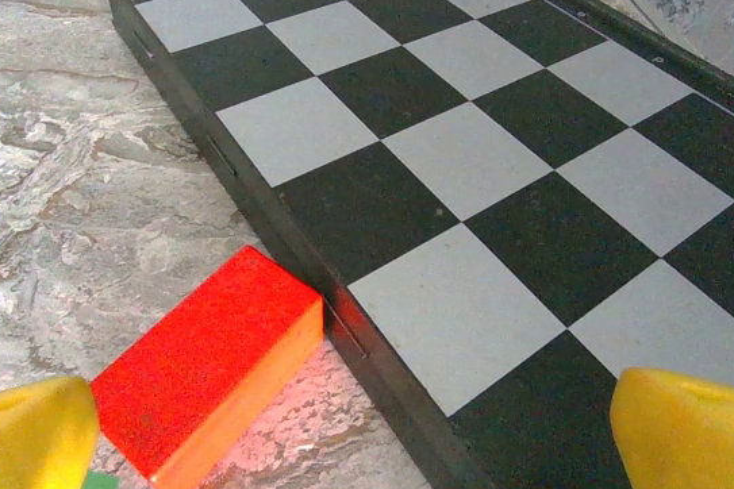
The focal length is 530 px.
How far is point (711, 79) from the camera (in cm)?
20.1
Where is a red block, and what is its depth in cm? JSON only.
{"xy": [206, 368], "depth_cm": 13.1}
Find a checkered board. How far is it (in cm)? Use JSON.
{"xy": [456, 145], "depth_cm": 17.3}
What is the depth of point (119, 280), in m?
0.180
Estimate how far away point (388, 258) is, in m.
0.143
